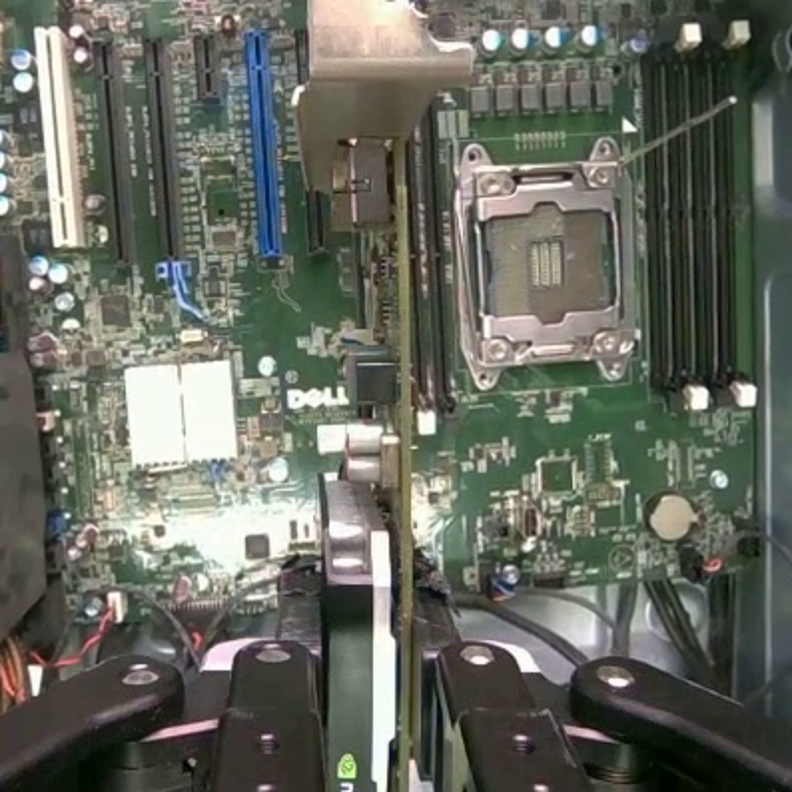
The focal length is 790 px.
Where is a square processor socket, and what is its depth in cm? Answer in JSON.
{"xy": [545, 270], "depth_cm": 33.1}
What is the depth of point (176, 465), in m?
0.332
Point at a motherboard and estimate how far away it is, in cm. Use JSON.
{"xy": [212, 344], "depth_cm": 32.9}
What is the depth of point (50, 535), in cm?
32.9
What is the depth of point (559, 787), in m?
0.076
